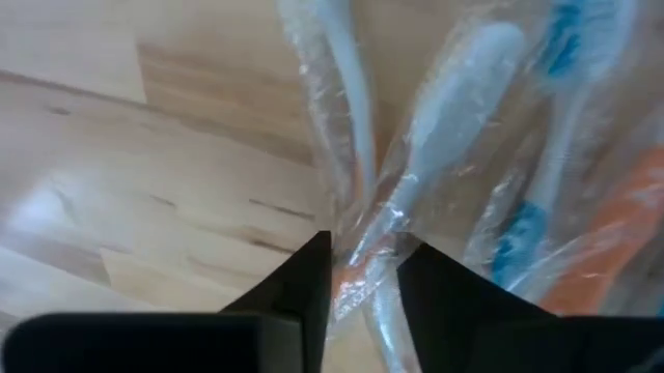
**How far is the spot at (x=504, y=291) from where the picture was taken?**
about 6.6 centimeters

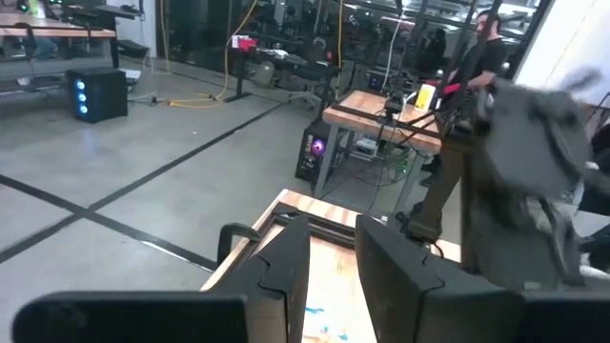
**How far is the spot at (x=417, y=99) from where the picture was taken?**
about 252.5 centimeters

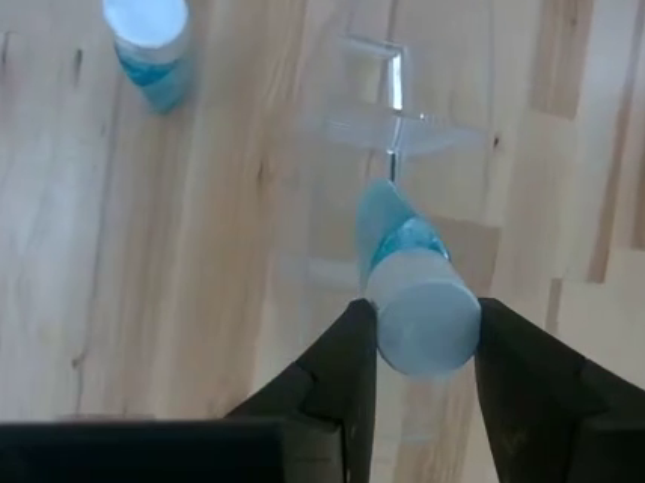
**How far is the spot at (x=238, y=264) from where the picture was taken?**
about 24.8 centimeters

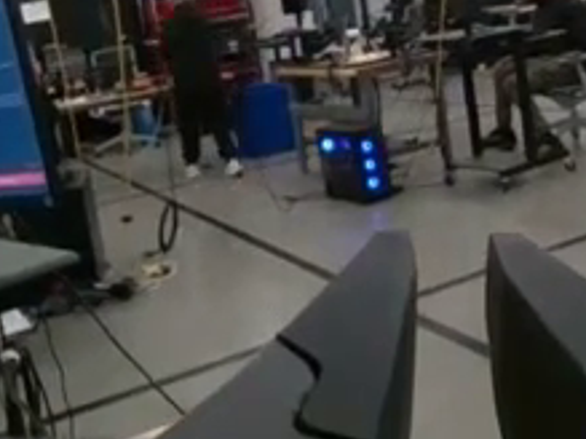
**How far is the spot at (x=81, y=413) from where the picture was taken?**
about 331.8 centimeters

